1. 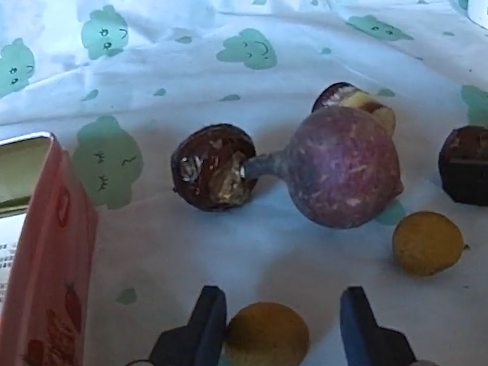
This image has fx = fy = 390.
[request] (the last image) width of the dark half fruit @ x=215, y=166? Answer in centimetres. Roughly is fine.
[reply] 3
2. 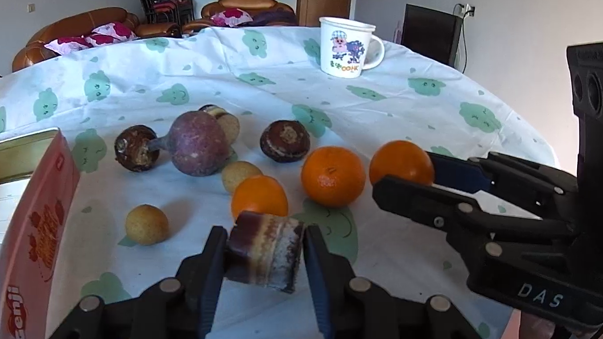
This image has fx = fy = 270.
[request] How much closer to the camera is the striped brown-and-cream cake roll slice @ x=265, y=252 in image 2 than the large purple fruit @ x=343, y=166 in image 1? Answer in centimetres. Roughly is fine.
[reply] 3
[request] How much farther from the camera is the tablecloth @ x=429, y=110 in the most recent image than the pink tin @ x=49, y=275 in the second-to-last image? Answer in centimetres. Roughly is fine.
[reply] 23
